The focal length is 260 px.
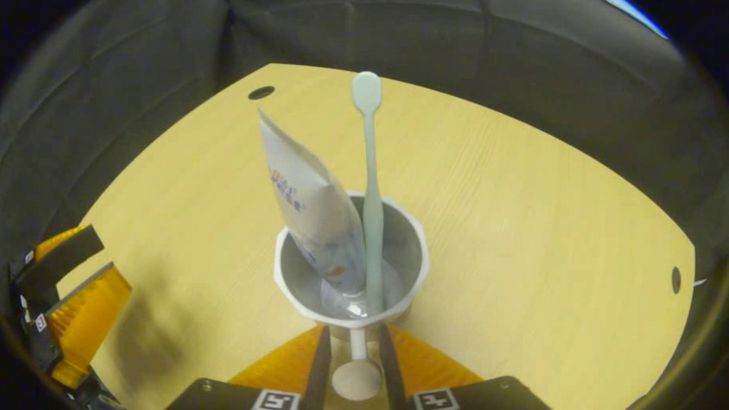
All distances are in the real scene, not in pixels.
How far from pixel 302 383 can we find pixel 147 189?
17.29 inches

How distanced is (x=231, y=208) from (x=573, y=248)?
404 mm

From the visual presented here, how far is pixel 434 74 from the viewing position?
41.1cm

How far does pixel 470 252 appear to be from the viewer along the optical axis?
0.754 ft

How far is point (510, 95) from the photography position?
35.3 centimetres

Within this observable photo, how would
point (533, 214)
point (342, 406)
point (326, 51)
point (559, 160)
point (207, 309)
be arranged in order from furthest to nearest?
point (326, 51) > point (559, 160) > point (533, 214) > point (207, 309) > point (342, 406)

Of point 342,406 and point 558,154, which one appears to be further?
point 558,154

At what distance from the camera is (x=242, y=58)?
2.081 feet

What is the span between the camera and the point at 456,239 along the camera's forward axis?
0.791 ft

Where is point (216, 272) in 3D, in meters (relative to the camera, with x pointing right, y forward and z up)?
(-0.157, 0.230, -0.079)

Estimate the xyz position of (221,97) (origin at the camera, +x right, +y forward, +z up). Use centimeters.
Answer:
(-33.0, 48.5, 29.1)

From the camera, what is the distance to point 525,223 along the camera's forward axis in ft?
0.796

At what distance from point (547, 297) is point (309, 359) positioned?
0.739ft

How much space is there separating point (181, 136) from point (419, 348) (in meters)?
0.550

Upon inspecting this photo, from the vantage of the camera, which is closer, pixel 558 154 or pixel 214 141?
pixel 558 154

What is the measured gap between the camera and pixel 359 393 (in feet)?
0.285

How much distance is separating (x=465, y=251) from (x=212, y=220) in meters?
0.286

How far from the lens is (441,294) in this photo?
207mm

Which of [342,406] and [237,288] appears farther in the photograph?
[237,288]

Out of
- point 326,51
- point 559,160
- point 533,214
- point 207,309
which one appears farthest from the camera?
point 326,51

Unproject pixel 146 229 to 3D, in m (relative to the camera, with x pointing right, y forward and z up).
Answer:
(-0.314, 0.271, -0.034)

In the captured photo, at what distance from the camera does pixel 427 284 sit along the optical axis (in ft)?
0.705

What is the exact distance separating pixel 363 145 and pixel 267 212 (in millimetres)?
155
